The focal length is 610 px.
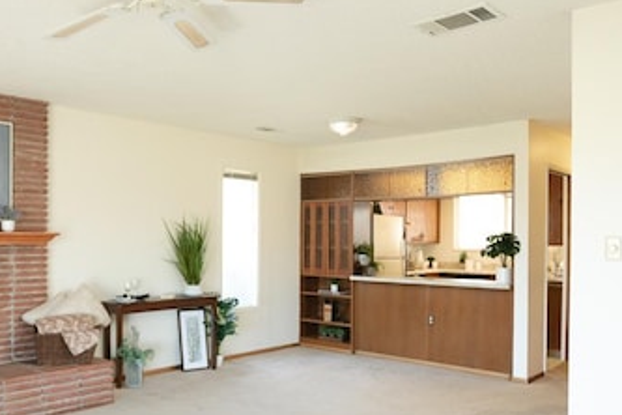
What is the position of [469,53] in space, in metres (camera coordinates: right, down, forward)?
(0.94, -0.92, 3.97)

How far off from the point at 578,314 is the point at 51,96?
160 inches

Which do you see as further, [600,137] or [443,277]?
[443,277]

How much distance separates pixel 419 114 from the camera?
18.9 feet

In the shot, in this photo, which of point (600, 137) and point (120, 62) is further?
point (120, 62)

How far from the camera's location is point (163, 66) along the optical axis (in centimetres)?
404

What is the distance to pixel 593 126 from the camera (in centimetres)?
323

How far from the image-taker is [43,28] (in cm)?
331

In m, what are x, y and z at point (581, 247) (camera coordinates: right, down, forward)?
(1.33, 0.22, 3.22)

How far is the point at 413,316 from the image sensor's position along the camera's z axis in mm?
6730

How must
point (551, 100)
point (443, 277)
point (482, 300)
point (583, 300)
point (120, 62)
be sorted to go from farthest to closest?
1. point (443, 277)
2. point (482, 300)
3. point (551, 100)
4. point (120, 62)
5. point (583, 300)

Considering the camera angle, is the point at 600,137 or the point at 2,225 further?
the point at 2,225

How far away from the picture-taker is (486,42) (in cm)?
377

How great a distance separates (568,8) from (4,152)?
158 inches

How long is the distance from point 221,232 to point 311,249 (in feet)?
4.68

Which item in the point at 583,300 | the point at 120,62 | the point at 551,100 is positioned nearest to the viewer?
the point at 583,300

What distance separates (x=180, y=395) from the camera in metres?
4.94

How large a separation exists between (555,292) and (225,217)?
12.8 feet

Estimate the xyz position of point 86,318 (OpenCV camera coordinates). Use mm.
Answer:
(-1790, 884, 4610)

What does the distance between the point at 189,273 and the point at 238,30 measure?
314 cm

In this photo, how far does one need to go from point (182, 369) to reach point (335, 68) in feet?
11.0

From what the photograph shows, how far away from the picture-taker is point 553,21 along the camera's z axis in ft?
11.4

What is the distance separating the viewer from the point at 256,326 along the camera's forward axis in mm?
7017
